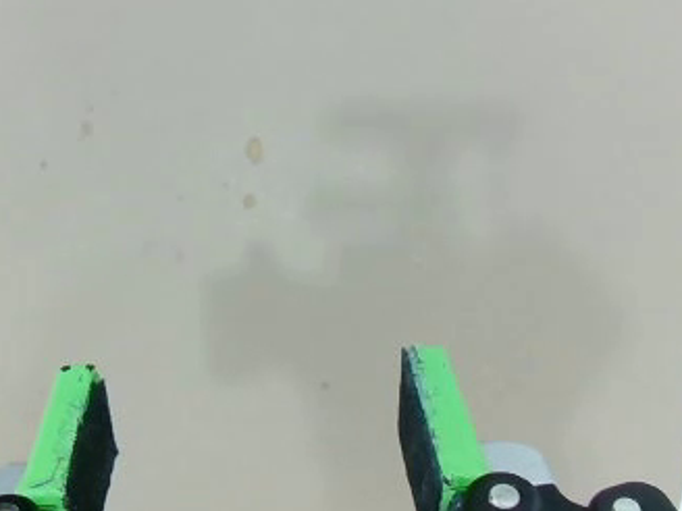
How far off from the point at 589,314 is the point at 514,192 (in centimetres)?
6.8

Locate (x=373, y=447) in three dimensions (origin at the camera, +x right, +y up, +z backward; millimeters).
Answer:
(16, -89, -343)

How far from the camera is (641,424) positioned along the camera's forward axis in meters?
0.349

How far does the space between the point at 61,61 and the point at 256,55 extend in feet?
0.299

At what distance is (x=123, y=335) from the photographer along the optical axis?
335mm

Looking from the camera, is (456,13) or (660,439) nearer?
(456,13)

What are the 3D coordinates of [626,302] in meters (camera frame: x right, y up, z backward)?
(0.136, -0.023, -0.341)

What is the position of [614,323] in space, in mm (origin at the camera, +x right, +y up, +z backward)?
(130, -32, -341)

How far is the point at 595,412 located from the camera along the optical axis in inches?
13.53

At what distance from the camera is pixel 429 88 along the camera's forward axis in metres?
0.326

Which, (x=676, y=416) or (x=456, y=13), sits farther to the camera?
(x=676, y=416)

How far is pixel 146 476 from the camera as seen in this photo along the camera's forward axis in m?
0.343

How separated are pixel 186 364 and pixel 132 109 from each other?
119mm

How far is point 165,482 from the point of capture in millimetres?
343

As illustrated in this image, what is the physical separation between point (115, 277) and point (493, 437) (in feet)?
0.625

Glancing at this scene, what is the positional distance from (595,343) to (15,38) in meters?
0.307

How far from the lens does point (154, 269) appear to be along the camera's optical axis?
33.2 cm

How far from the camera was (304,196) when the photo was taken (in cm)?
33.0

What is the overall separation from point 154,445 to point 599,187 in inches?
9.40

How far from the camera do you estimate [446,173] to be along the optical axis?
1.082ft
